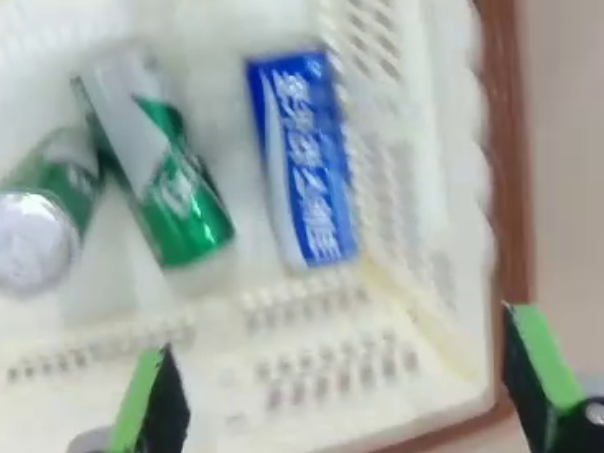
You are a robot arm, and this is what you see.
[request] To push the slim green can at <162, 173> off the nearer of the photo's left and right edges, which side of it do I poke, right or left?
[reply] Right
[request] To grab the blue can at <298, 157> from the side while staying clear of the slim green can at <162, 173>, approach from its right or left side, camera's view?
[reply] Right
